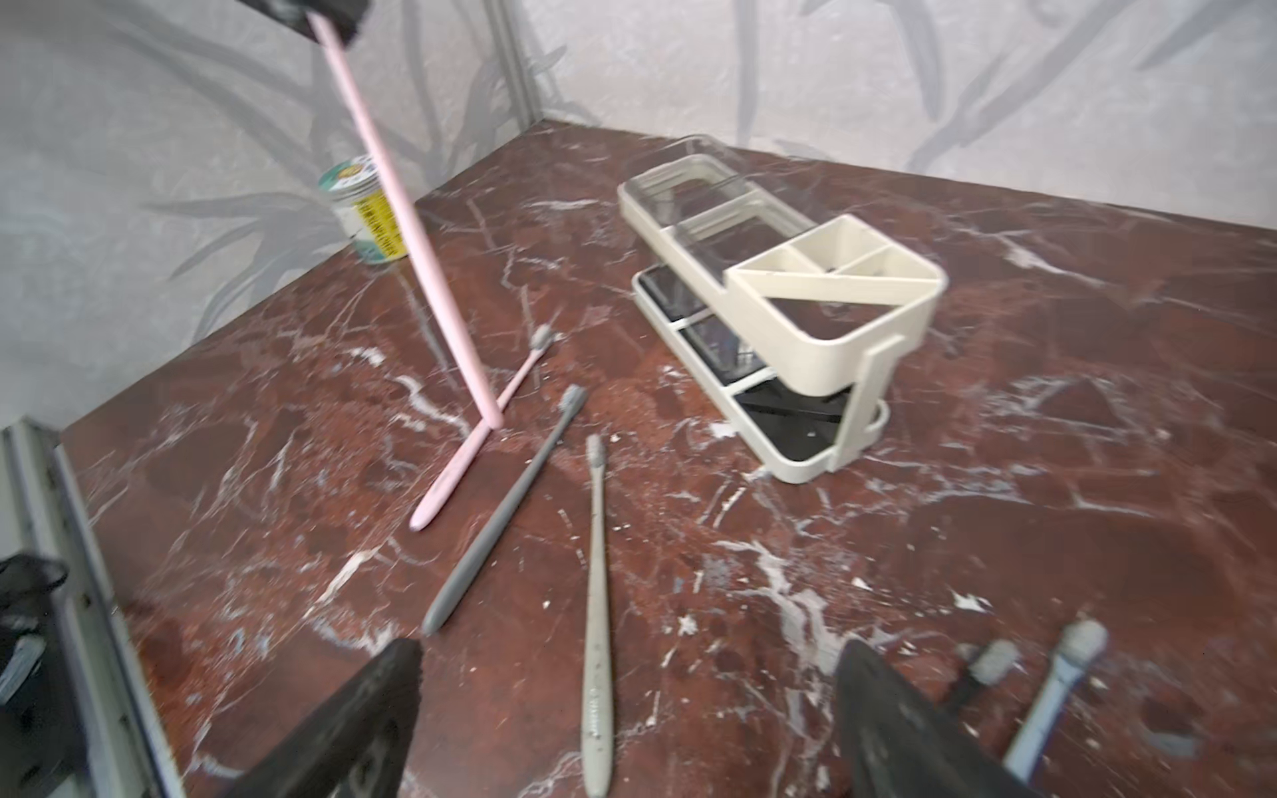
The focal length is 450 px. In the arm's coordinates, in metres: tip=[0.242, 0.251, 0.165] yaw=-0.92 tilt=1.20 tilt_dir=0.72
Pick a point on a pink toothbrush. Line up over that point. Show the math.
Pink toothbrush: pixel (432, 503)
Spot straight below the gripper: (683, 752)
Error right in the image ≈ -0.161 m
Error up in the image ≈ 0.132 m
Image right, in the arm's axes = (cos(yaw), sin(yaw)) = (cos(-0.92), sin(-0.92)) = (0.606, -0.796)
Image up, in the arm's axes = (-sin(yaw), cos(yaw)) = (0.796, 0.606)
Move = error right × image right + error up × image up = -0.161 × (0.606, -0.796) + 0.132 × (0.796, 0.606) = (0.008, 0.208) m
New position = tip + move = (0.242, 0.251) + (0.008, 0.208) = (0.250, 0.459) m
Length of the move = √(0.008² + 0.208²) = 0.208 m
Lined up to begin with (within 0.02 m)? 0.208 ≥ 0.02, so no
